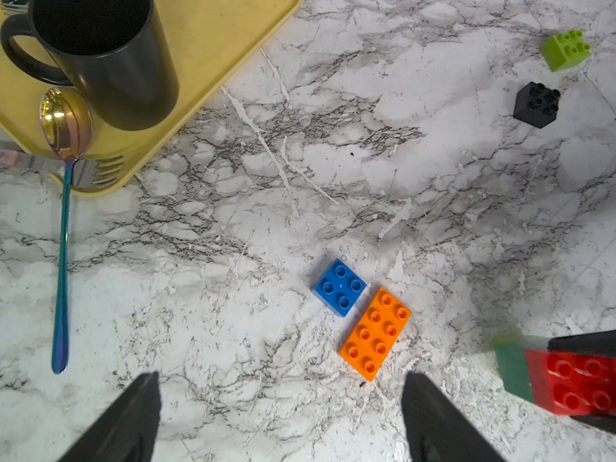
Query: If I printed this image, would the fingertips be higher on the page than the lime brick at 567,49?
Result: No.
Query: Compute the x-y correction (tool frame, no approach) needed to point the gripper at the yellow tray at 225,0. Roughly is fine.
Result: Left by 5 cm, up by 9 cm.
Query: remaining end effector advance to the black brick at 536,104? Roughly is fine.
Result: 27 cm.
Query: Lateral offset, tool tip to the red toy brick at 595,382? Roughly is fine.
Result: Right by 18 cm.
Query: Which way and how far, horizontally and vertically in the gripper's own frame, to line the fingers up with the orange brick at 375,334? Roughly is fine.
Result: Right by 8 cm, down by 13 cm.
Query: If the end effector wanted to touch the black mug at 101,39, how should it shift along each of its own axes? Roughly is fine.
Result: Left by 15 cm, up by 7 cm, forward by 25 cm.
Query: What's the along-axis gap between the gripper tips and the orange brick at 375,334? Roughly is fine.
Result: 14 cm.
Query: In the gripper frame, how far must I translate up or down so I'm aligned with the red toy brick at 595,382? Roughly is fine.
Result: Down by 9 cm.
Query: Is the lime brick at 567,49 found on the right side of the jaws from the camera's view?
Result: Yes.
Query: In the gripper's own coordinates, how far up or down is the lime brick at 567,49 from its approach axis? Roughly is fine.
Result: Up by 5 cm.
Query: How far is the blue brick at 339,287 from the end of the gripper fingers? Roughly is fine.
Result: 19 cm.
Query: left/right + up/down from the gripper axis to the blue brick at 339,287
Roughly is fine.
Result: Right by 5 cm, down by 10 cm.
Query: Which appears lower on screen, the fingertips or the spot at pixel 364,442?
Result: The spot at pixel 364,442.
